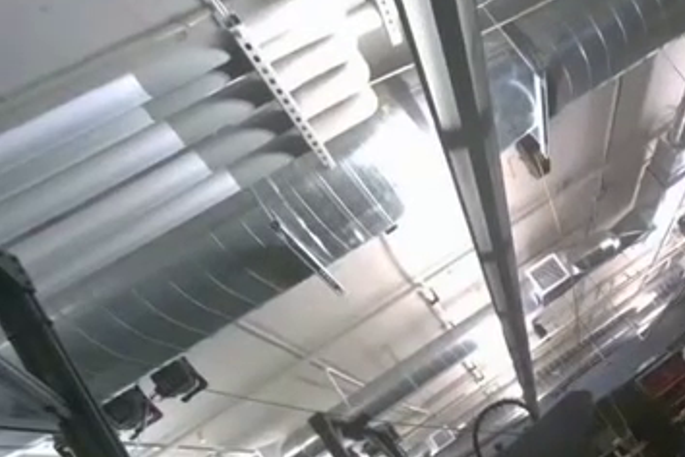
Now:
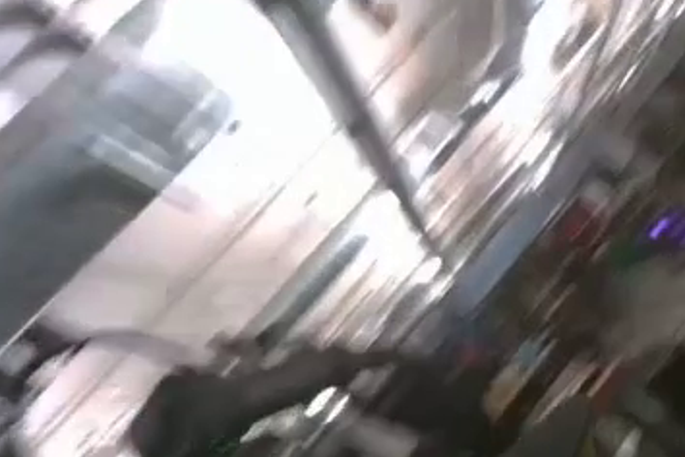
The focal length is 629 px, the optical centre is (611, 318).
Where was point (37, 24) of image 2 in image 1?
[276, 125]
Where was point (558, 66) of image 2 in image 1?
[683, 231]
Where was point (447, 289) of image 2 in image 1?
[527, 414]
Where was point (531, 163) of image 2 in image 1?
[638, 311]
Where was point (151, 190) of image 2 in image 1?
[307, 267]
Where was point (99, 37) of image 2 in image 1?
[316, 141]
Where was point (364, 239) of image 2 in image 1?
[472, 346]
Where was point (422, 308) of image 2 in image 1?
[501, 425]
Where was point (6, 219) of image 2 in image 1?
[189, 267]
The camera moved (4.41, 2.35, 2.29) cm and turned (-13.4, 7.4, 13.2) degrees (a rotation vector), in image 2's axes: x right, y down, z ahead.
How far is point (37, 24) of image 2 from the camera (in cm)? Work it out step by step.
In image 1: (276, 125)
Lens distortion: small
Without the rotation = (276, 125) rotated by (13.4, -7.4, -13.2) degrees = (61, 35)
Parallax in x = 61 - 37 = 24 px
Pixels from centre = 61 - 611 = -550 px
Depth = (focal length · move right - pixels from centre · move ahead) / parallax = (629 · 4.41 - (-550) · 2.29) / 24 = (2773.89 - (-1259.5)) / 24 = 4033.39 / 24 = 168.1 cm
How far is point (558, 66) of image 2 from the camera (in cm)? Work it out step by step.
In image 1: (683, 231)
Lens distortion: small
Without the rotation = (683, 231) rotated by (13.4, -7.4, -13.2) degrees = (563, 69)
Parallax in x = 563 - 558 = 5 px, too small to triangulate
Depth ≈ 402.1 cm
